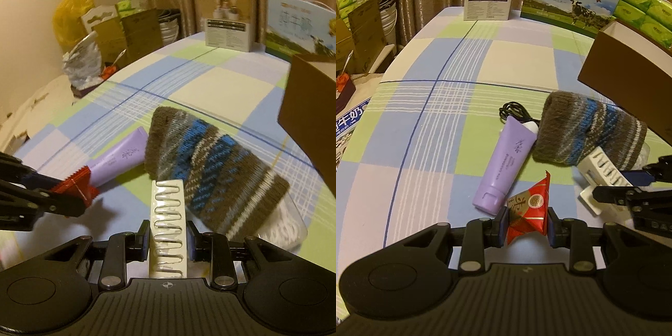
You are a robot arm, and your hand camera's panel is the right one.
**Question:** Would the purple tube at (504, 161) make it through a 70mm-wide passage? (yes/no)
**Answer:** Yes

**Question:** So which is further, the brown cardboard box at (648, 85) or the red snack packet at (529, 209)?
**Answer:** brown cardboard box

